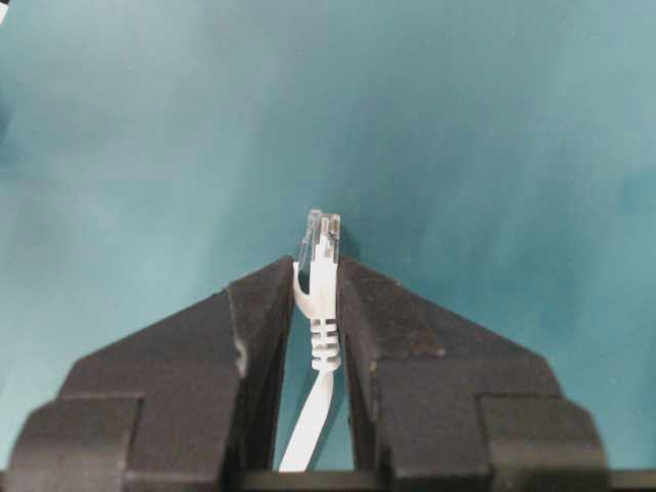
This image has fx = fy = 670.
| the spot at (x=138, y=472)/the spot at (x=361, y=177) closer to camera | spot at (x=138, y=472) |
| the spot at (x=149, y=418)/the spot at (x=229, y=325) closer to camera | spot at (x=149, y=418) |
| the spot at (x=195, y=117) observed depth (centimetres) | 16 |
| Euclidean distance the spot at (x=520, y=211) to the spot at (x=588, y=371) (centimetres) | 4 |
